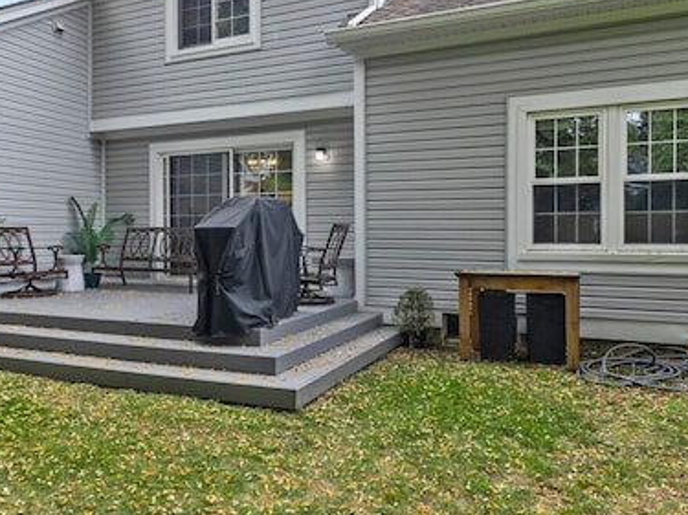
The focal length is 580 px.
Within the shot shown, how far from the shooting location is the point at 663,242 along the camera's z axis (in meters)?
5.88

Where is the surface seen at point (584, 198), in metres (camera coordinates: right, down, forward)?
(2.46, -0.62, 6.13)

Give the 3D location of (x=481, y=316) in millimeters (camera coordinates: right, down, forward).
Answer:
(1402, 591, 6149)

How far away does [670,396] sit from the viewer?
4.97 meters

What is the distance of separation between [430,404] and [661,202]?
321 centimetres

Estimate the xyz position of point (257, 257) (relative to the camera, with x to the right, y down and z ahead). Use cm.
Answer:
(-80, -1, 525)

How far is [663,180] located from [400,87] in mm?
2859

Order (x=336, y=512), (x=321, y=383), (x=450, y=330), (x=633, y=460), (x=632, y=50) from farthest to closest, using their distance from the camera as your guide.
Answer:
(x=450, y=330)
(x=632, y=50)
(x=321, y=383)
(x=633, y=460)
(x=336, y=512)

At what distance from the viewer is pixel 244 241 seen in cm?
514

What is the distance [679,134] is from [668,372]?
226cm

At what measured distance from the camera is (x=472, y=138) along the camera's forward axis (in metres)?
6.43

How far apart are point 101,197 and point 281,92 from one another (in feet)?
12.3

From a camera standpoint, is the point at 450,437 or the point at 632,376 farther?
the point at 632,376

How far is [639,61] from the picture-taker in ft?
19.0

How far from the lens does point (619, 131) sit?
19.4ft

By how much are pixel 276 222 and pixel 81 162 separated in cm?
493

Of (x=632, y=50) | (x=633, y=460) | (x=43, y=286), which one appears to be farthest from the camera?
(x=43, y=286)

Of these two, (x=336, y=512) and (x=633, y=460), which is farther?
(x=633, y=460)

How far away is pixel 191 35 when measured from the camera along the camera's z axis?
8.35m

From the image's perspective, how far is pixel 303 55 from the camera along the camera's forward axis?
756 centimetres

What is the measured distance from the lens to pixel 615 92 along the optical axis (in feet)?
19.2

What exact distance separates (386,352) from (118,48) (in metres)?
6.39

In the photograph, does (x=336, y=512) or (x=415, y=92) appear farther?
(x=415, y=92)
